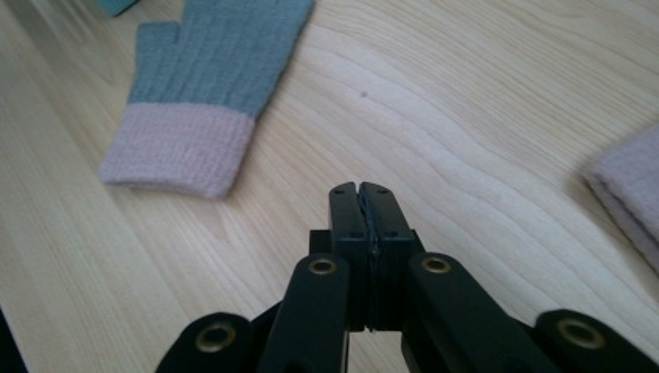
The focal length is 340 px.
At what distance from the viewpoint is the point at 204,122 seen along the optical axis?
0.190m

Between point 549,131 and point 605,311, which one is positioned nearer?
point 605,311

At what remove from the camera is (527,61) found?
189 mm

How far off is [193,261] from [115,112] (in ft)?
0.389

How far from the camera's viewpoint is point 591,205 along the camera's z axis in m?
0.160

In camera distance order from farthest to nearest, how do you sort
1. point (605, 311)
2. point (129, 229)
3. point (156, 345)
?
point (129, 229), point (156, 345), point (605, 311)

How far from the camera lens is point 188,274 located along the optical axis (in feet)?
0.583

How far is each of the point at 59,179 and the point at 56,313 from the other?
81 millimetres

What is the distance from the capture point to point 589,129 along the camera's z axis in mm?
172

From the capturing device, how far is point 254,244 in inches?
7.00

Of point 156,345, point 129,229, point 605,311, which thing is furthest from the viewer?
point 129,229

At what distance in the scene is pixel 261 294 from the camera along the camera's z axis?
16.9 cm

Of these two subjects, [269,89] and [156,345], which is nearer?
[156,345]

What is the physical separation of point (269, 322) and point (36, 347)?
19.2 cm

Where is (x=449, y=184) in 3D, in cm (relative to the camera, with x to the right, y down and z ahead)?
(6.3, -0.2, 17.3)

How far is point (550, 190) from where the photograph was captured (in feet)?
0.542

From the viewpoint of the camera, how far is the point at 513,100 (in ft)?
0.600

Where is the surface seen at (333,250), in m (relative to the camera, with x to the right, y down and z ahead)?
(0.001, 0.015, 0.079)

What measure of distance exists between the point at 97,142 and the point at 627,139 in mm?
302

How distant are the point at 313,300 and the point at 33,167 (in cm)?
24.6

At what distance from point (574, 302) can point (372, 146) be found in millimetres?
119

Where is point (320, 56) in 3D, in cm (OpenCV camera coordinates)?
(-0.4, -8.1, 20.9)
